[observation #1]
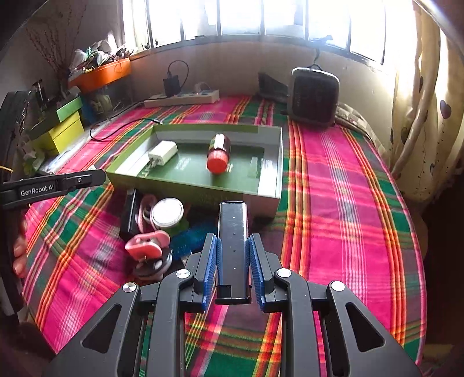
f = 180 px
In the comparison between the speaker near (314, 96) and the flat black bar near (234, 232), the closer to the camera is the flat black bar.
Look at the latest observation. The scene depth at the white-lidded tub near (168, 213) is 167 mm.
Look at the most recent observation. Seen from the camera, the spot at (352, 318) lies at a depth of 48 mm.
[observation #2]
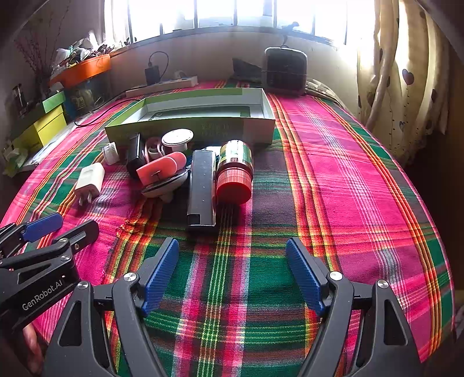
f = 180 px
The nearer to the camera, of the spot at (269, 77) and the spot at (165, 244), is the spot at (165, 244).
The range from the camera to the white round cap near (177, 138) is 172 mm.
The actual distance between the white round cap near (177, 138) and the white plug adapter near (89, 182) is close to 109 mm.
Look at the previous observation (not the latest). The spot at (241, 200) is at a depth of 184 mm.
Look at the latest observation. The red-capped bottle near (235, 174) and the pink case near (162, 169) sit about 64 mm from each other.
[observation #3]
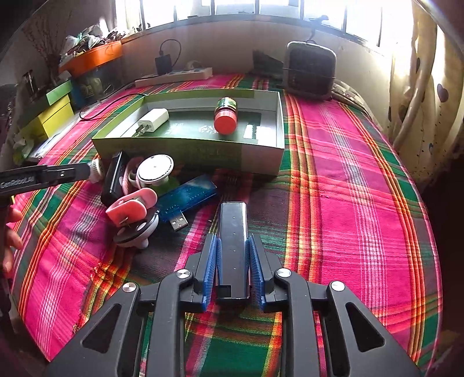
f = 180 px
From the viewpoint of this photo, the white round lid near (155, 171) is 139 mm away.
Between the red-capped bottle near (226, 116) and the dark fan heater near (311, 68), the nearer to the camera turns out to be the red-capped bottle.
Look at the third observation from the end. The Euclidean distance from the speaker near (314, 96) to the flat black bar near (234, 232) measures 353 mm.
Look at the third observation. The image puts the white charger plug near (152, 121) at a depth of 223 mm.
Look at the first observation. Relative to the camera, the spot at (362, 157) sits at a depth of 282 mm.
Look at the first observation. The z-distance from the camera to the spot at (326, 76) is 276 mm.
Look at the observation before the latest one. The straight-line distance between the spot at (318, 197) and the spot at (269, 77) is 376 mm.
